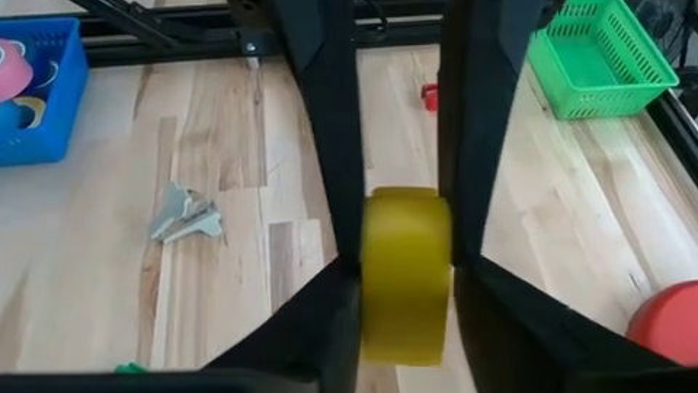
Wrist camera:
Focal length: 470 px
farther from lens, the yellow tape roll at (404, 274) or the point at (282, 297) = The point at (282, 297)
the point at (458, 309) vs the point at (410, 155) farther = The point at (410, 155)
depth of the point at (511, 90) = 0.092 m
